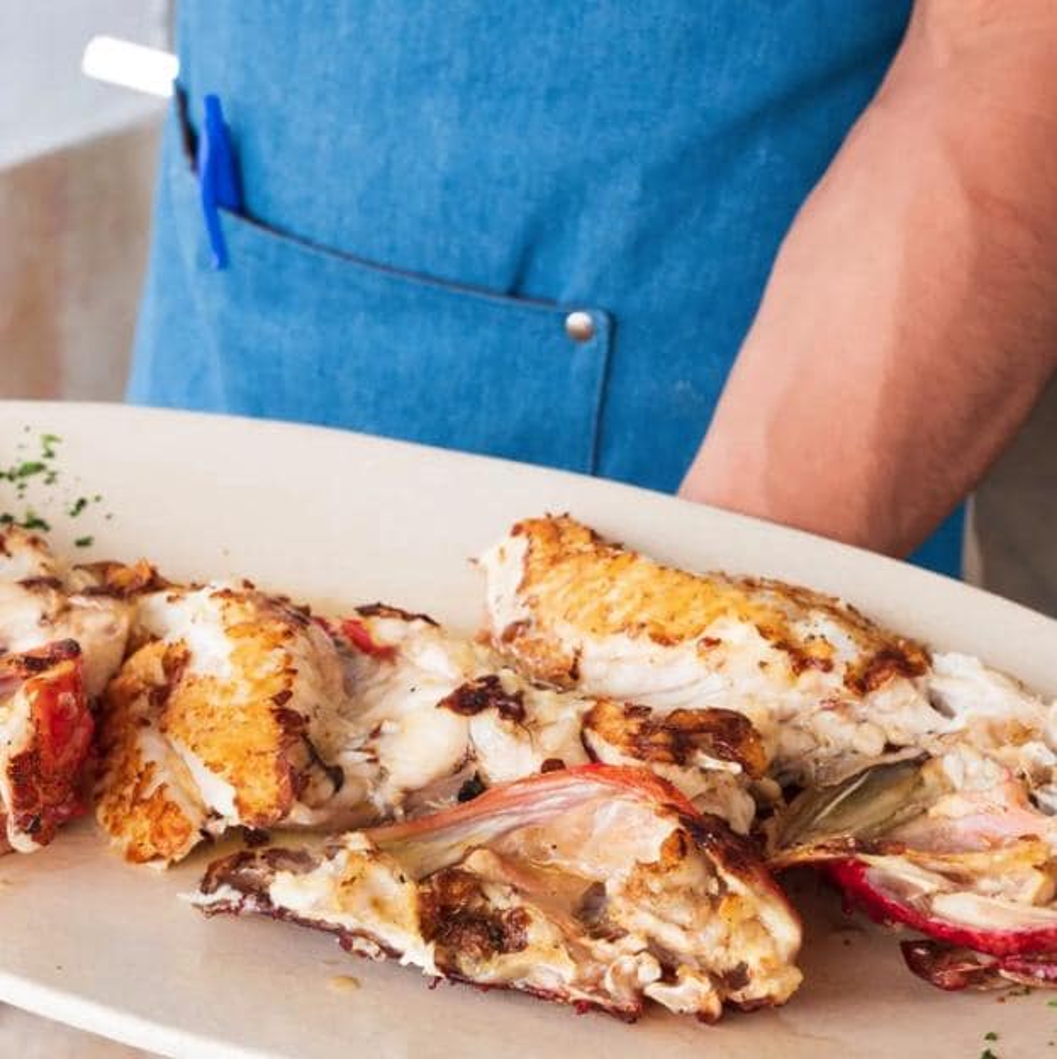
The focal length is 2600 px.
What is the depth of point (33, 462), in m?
0.85
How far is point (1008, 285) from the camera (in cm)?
88.4
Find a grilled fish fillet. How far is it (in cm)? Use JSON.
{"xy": [547, 898], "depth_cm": 69.9}
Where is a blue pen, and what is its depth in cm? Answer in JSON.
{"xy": [218, 177], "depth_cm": 99.7}
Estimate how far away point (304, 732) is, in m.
0.73
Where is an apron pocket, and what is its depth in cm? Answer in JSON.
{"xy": [380, 343], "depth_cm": 99.0}
